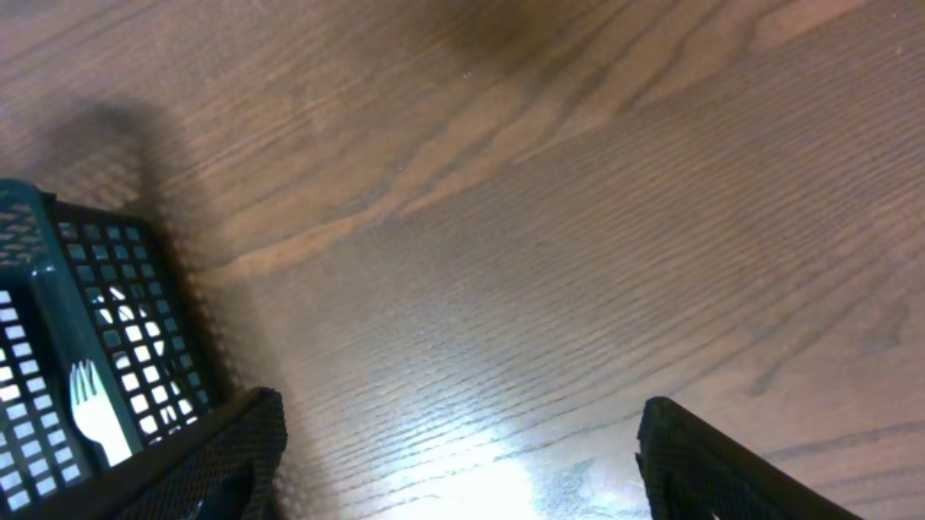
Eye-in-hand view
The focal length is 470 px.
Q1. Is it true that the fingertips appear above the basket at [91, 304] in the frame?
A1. no

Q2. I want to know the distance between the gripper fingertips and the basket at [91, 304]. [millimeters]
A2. 232 millimeters

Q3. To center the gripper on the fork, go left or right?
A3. left

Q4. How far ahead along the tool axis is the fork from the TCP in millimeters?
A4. 162 millimeters

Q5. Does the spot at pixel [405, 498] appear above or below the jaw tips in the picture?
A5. below

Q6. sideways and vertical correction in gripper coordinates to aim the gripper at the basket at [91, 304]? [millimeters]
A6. left 186 millimeters / down 47 millimeters

